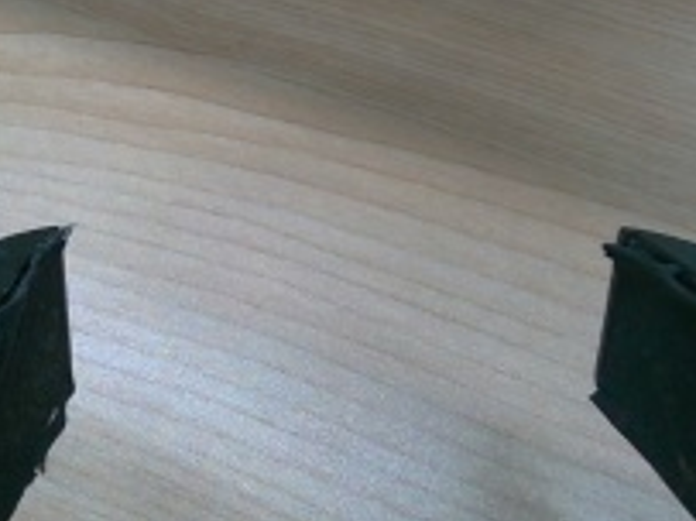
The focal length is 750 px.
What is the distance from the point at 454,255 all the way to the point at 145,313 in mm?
62

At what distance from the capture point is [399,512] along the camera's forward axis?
12.8 cm

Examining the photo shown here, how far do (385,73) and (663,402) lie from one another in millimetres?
107

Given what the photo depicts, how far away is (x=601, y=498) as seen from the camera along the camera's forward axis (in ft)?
0.43

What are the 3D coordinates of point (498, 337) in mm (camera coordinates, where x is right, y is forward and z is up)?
(27, 143, -14)

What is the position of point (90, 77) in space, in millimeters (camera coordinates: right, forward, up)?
(-62, 171, 44)

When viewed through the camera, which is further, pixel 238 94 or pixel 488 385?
pixel 238 94

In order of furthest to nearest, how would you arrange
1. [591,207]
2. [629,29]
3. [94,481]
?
[629,29] → [591,207] → [94,481]

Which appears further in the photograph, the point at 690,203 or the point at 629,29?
the point at 629,29

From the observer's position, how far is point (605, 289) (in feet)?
0.49

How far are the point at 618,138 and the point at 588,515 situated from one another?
79mm

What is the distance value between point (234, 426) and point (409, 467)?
1.23 inches

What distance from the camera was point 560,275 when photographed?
15.0cm

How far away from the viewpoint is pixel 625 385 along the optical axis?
3.74 inches

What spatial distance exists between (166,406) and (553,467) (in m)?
0.07

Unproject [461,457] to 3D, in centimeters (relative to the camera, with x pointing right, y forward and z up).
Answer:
(1.9, 13.3, -3.4)

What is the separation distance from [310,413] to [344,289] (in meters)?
0.03

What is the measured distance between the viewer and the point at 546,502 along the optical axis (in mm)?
130

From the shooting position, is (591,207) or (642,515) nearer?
(642,515)

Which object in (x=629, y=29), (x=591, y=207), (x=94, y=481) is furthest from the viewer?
(x=629, y=29)

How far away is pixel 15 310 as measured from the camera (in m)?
0.07

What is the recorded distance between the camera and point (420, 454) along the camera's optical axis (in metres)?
0.13

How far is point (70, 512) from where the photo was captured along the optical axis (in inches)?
4.94
